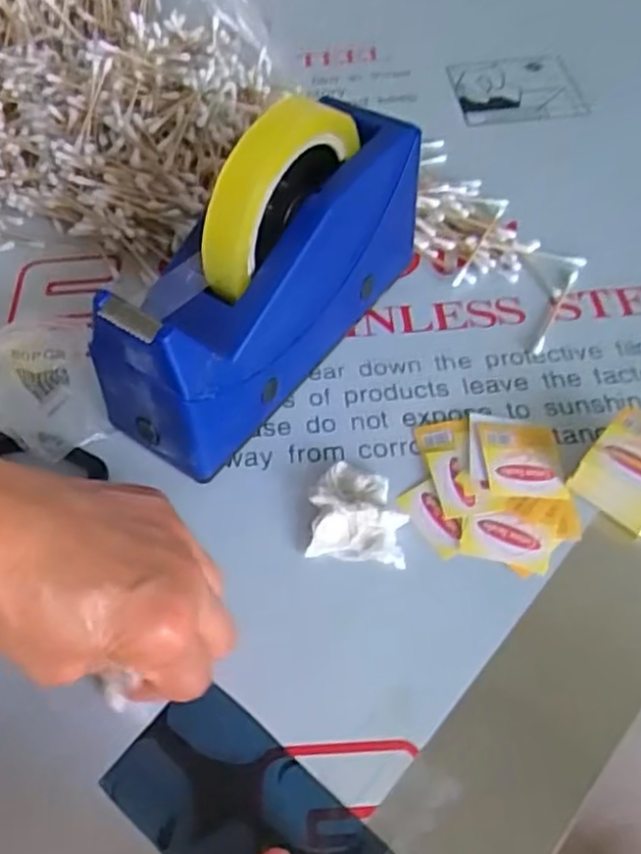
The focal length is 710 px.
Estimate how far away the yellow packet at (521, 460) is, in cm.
36.1
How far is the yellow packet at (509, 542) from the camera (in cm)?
33.6
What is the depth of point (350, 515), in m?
0.340
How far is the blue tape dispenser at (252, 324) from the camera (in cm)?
36.6
